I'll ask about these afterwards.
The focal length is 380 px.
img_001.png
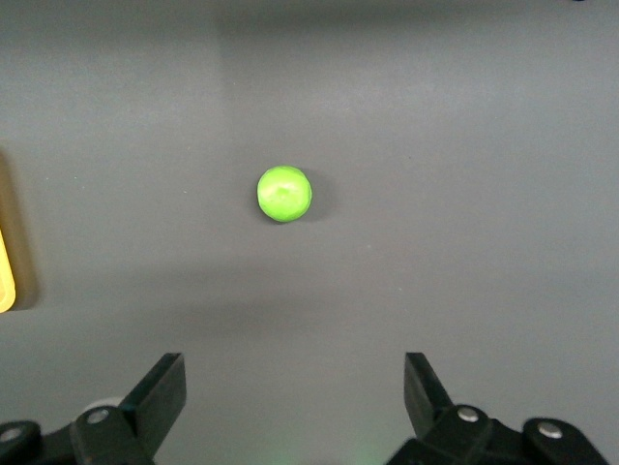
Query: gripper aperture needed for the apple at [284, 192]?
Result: 76mm
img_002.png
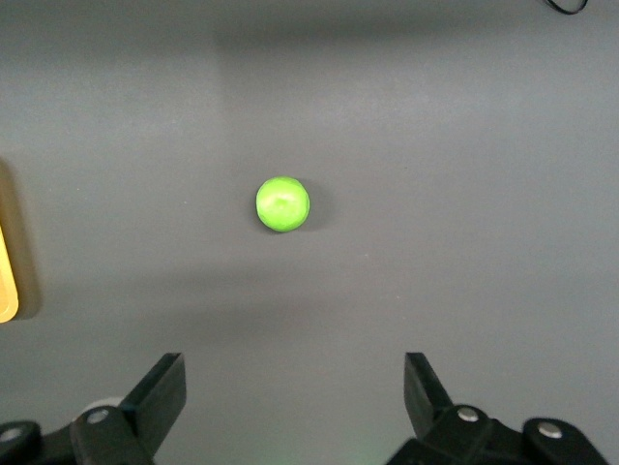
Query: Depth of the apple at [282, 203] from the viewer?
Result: 500mm
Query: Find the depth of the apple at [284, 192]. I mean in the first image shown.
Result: 491mm
